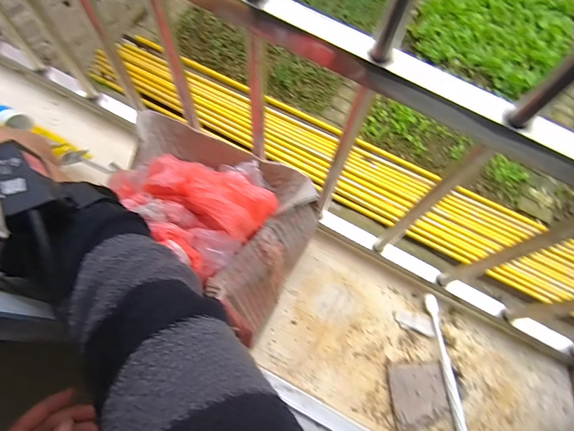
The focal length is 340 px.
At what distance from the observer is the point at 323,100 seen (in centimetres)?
265.0

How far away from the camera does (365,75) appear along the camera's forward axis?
1.374 ft

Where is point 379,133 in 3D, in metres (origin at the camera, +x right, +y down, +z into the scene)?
(0.692, -0.612, 2.486)

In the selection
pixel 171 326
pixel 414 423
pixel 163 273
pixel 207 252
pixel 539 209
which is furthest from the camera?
pixel 539 209

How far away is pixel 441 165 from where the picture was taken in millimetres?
2434

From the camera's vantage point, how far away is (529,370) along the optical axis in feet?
1.52

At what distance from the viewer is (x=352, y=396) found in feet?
1.35

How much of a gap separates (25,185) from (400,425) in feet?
1.46

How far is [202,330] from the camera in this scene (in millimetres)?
193

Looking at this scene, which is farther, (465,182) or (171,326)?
(465,182)

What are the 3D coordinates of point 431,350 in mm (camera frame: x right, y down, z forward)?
(201, 187, 458)

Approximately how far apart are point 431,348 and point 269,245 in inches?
10.85

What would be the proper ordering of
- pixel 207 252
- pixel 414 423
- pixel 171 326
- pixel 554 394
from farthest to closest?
1. pixel 554 394
2. pixel 414 423
3. pixel 207 252
4. pixel 171 326

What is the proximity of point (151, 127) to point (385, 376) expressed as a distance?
1.403 feet

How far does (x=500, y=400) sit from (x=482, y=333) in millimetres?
88

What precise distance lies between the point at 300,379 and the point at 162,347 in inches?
11.28

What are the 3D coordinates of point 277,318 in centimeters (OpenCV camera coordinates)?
(-1.2, 13.5, 44.7)

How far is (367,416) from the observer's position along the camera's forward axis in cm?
40.5

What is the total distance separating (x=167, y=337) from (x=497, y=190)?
2.56 meters

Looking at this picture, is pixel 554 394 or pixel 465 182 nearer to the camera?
pixel 554 394

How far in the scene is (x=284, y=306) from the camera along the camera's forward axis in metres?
0.46

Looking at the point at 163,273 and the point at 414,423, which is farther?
the point at 414,423

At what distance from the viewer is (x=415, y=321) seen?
472 millimetres
